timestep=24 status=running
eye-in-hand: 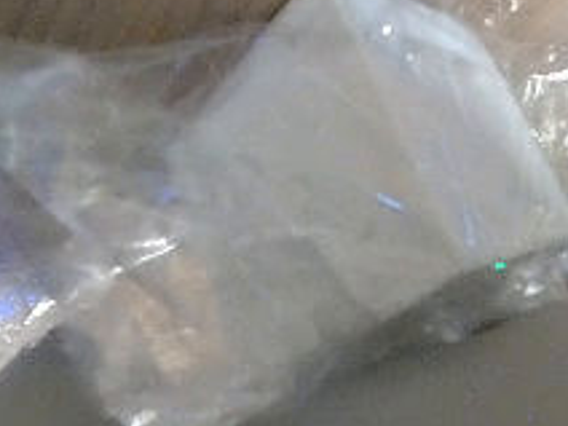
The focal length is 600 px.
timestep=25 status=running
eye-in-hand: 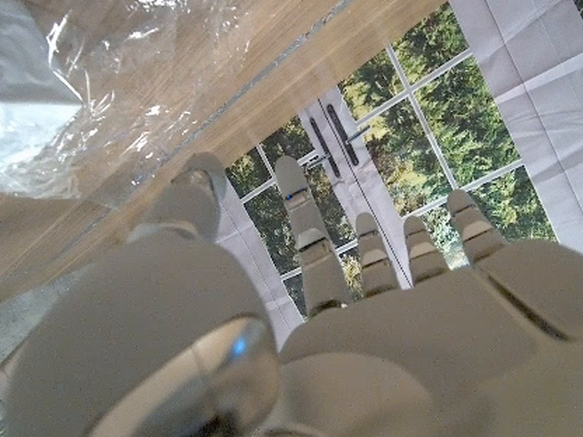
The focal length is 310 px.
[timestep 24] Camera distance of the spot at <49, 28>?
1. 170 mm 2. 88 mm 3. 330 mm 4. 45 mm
2. 88 mm
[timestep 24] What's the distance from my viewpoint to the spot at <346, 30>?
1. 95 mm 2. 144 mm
1. 95 mm
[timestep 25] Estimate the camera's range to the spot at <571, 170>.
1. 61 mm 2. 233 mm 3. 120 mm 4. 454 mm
4. 454 mm
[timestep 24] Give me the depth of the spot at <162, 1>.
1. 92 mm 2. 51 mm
1. 92 mm
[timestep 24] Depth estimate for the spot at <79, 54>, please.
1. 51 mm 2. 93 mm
2. 93 mm
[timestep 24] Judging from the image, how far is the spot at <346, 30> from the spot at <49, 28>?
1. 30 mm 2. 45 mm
2. 45 mm
